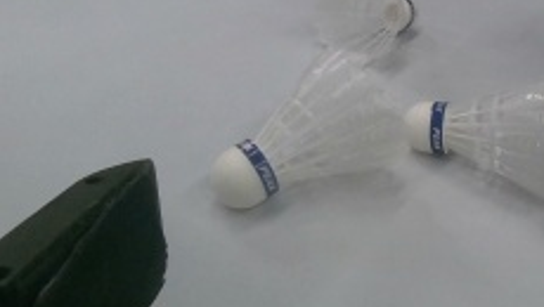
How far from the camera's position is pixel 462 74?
1.076 feet

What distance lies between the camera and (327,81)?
0.695 ft

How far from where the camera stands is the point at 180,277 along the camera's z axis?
19.6 centimetres

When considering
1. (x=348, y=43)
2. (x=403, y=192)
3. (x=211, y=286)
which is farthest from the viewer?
(x=348, y=43)

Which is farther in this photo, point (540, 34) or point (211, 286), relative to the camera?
point (540, 34)

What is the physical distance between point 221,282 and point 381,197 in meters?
0.083

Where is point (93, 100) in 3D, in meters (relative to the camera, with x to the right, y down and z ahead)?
(-0.093, -0.028, 0.289)

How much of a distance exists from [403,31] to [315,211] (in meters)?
0.203

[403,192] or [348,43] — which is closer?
[403,192]

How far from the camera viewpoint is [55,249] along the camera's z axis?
68 millimetres

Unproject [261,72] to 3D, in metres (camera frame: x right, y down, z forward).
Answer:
(-0.005, -0.050, 0.321)

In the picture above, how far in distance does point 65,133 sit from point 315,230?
13.5 centimetres

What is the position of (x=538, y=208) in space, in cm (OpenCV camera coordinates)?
(12.5, 2.6, 22.6)

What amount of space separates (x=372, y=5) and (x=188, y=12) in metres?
0.136

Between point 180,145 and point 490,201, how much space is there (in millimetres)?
151

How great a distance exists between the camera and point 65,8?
1.253 ft

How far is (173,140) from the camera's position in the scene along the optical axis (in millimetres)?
263

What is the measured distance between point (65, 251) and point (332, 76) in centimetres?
15.8

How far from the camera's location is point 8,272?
0.064 m

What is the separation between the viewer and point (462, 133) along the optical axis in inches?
9.17

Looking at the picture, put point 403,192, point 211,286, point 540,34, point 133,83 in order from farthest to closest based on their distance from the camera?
point 540,34 → point 133,83 → point 403,192 → point 211,286

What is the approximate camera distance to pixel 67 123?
27.2 centimetres

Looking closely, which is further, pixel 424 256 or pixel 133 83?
pixel 133 83
